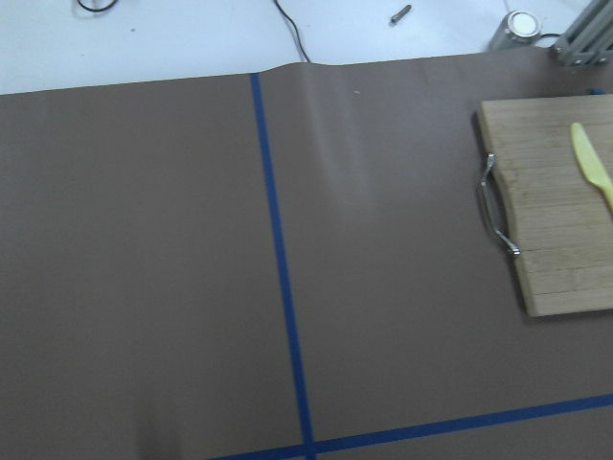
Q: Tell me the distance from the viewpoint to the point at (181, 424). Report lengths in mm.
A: The camera is separated from the point at (181, 424) by 406 mm.
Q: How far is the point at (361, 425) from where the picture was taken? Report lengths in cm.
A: The point at (361, 425) is at a depth of 41.4 cm.
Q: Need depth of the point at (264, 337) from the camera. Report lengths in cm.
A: The point at (264, 337) appears at a camera distance of 43.1 cm.
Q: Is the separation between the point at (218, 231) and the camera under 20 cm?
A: no
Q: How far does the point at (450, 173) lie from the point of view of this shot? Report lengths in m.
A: The estimated depth of the point at (450, 173) from the camera is 0.489 m.
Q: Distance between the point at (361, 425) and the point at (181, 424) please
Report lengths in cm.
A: The actual distance between the point at (361, 425) and the point at (181, 424) is close to 16.5 cm.
